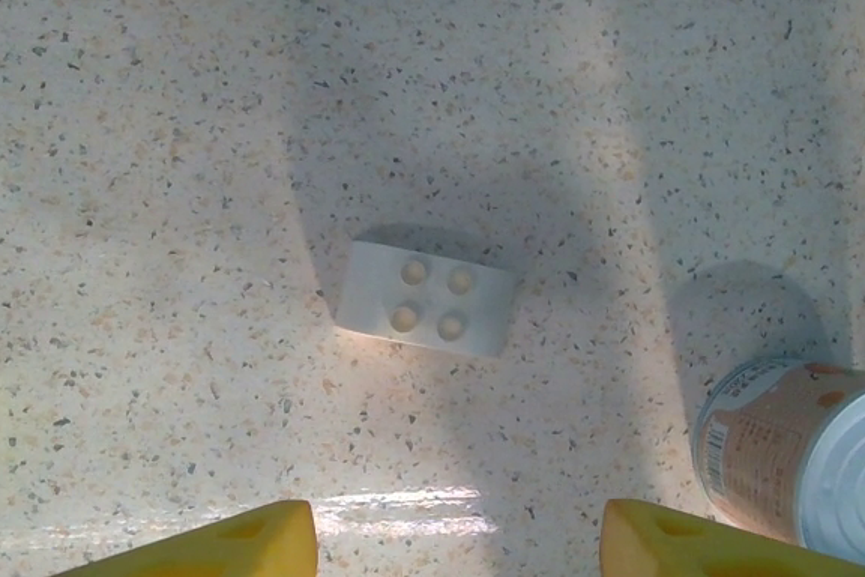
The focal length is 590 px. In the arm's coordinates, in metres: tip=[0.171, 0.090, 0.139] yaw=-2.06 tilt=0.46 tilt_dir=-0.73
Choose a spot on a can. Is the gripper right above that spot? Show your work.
Can: at (810, 450)
Going straight down, the gripper lands at: (417, 399)
Error right in the picture ≈ 0.117 m
Error up in the picture ≈ -0.010 m
Picture right, in the arm's axes = (cos(yaw), sin(yaw)) = (cos(-2.06), sin(-2.06)) = (-0.470, -0.883)
Picture up, in the arm's axes = (-sin(yaw), cos(yaw)) = (0.883, -0.470)
Move = error right × picture right + error up × picture up = 0.117 × (-0.470, -0.883) + (-0.010) × (0.883, -0.470) = (-0.064, -0.099) m
Goal = tip + move = (0.171, 0.090) + (-0.064, -0.099) = (0.107, -0.009) m
Distance to move = √((-0.064)² + (-0.099)²) = 0.118 m
Lined up (within 0.02 m)? 0.118 ≥ 0.02, so no
